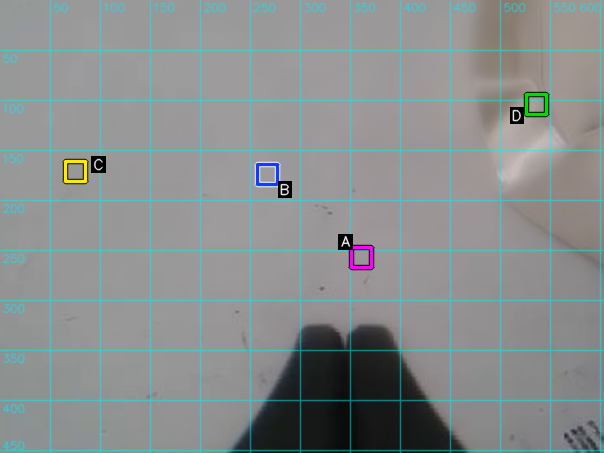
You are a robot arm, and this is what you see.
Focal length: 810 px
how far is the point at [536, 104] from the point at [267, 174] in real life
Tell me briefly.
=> About 8.0cm.
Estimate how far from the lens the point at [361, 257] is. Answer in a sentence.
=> The camera is 21.9cm from the point at [361, 257].
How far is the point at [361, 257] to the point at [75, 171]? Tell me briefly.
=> ~8.9cm
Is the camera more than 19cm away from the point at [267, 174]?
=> yes
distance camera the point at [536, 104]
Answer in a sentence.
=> It's roughly 21.9cm from the lens.
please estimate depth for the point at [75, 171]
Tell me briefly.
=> Roughly 24.2cm.
